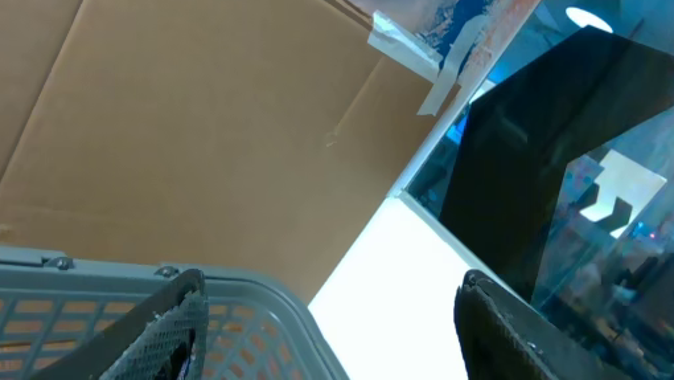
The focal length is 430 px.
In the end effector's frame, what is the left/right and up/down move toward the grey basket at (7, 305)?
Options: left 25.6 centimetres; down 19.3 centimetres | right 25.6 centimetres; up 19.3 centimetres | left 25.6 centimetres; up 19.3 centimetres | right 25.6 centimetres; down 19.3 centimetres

left 25.6 centimetres; down 19.3 centimetres

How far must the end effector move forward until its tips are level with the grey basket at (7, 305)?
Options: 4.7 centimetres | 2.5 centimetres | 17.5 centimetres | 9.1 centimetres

17.5 centimetres

